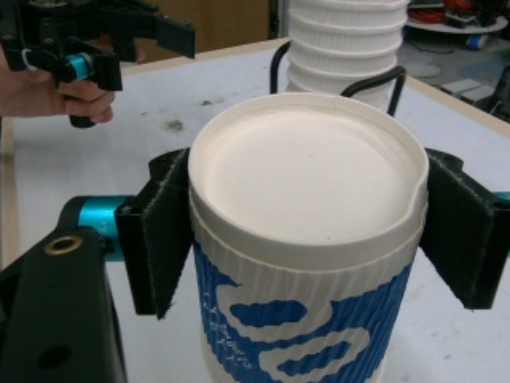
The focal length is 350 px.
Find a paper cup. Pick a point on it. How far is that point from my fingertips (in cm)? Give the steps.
Where the fingertips would meet: at (301, 211), depth ≈ 11.2 cm
Paper cup: at (309, 165), depth ≈ 9.2 cm
Ahead = object depth - fingertip depth = 9.2 - 11.2 = -2.0 cm
Right of the fingertips ≈ 0.1 cm
Down from the fingertips ≈ -1.3 cm
Distance = sqrt(ahead^2 + right^2 + down^2) = sqrt((-2.0)^2 + 0.1^2 + (-1.3)^2) = 2.4 cm
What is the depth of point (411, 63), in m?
2.32
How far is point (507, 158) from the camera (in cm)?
37.8
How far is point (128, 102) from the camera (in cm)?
45.7
